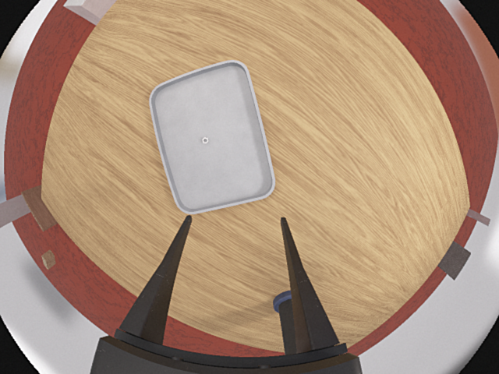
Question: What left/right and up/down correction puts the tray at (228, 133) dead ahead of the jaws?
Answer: 2 cm to the left and 3 cm up.

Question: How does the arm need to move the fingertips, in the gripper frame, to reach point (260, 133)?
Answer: 3 cm to the right, 3 cm up and 18 cm forward.

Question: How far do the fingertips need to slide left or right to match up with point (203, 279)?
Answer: 10 cm to the left.

